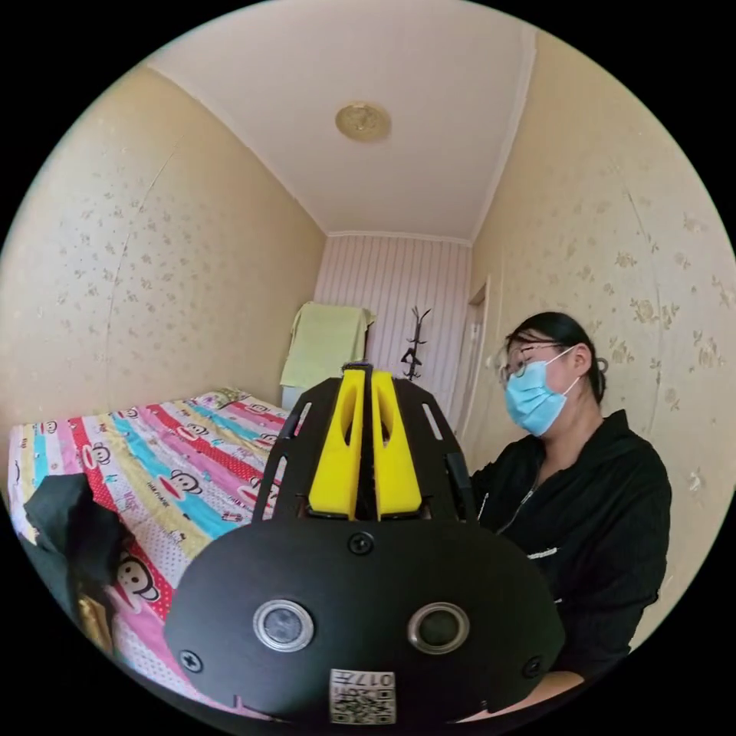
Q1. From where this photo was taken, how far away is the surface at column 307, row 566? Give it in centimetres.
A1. 4.0 cm

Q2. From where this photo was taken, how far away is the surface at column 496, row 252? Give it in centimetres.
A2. 139.5 cm

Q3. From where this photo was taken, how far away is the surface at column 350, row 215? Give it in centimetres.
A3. 223.6 cm

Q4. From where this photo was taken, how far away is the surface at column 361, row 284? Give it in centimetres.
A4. 264.7 cm

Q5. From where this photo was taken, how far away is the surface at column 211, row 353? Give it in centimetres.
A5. 148.2 cm

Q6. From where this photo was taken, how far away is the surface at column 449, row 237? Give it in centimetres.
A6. 232.8 cm

